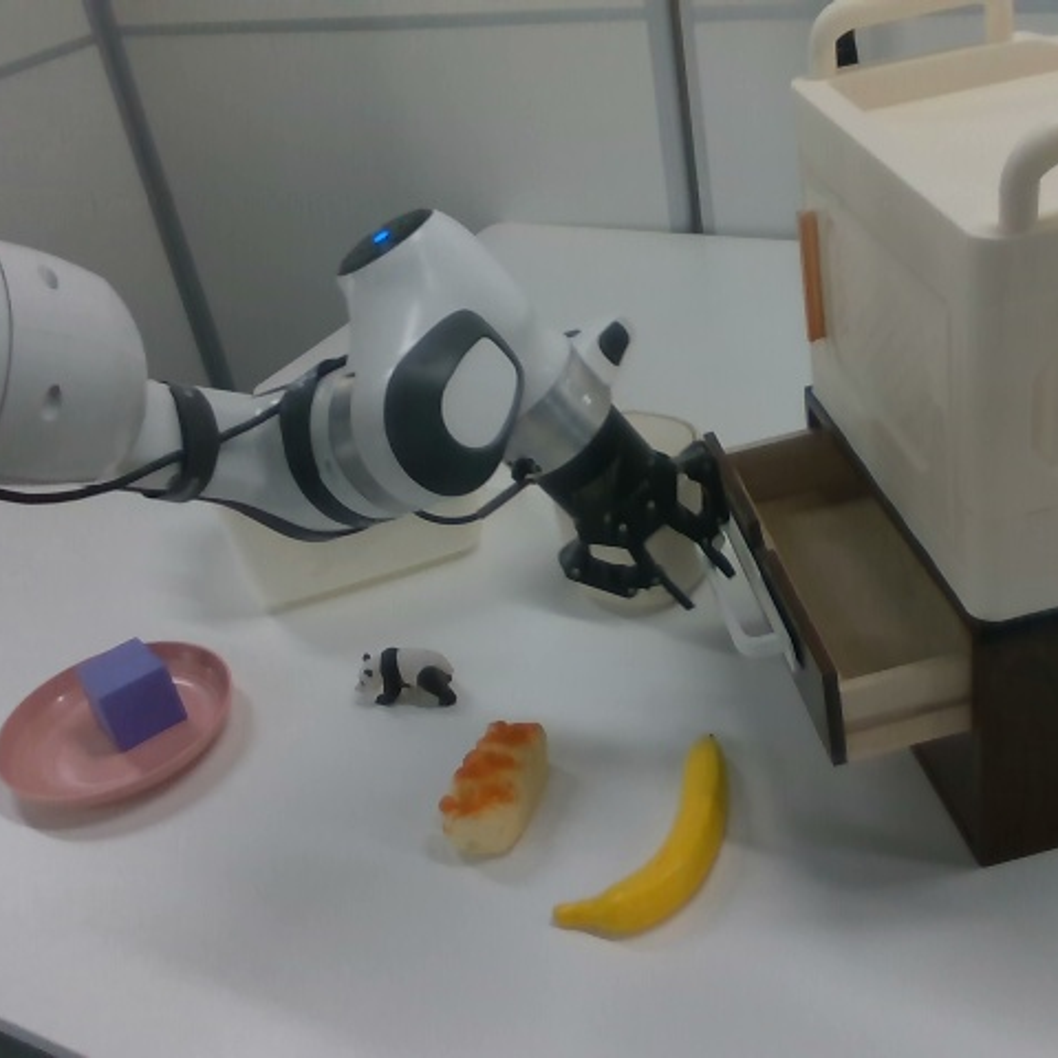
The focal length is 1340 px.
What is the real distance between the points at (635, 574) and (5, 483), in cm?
47.0
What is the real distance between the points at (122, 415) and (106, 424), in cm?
0.9
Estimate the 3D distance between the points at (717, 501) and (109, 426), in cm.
45.4
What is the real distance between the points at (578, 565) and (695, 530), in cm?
8.7
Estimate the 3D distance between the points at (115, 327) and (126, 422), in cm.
4.2
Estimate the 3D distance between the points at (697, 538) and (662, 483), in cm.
5.5
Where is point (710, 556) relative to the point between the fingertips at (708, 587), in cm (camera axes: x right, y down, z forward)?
0.1, -2.4, -2.7
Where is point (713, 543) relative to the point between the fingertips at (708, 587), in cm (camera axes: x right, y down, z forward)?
0.2, -3.3, -2.8
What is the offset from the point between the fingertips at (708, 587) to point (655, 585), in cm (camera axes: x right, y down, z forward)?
-3.9, -0.3, -2.9
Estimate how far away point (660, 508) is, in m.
0.924
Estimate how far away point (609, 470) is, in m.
0.878
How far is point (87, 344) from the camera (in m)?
0.575
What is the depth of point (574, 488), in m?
0.881
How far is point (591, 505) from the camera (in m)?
0.890
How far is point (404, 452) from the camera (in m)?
0.735
